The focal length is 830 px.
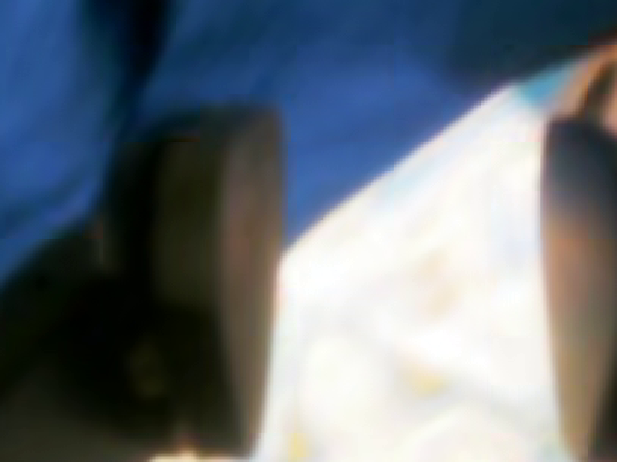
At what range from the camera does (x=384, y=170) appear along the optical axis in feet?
0.63

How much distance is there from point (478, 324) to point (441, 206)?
2.7 centimetres

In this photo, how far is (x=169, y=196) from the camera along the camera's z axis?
89mm

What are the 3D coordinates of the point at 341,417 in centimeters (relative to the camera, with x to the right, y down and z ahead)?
(0.9, 4.7, 21.1)

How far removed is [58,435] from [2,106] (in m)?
0.23

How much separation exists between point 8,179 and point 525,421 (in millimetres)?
191

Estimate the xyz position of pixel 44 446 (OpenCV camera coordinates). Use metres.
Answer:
(-0.023, 0.019, 0.078)

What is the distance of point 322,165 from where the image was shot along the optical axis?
203 millimetres

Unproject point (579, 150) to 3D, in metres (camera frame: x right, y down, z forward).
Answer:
(0.033, -0.010, 0.098)

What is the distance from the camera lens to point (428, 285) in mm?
188

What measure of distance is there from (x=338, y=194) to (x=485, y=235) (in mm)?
41

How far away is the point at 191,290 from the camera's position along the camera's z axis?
0.09 m

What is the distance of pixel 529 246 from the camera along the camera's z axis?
0.17 metres

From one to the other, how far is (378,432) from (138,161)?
130 mm

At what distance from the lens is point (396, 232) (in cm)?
19.2

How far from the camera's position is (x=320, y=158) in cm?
20.4

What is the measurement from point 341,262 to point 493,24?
6.9 cm

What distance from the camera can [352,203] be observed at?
0.20m
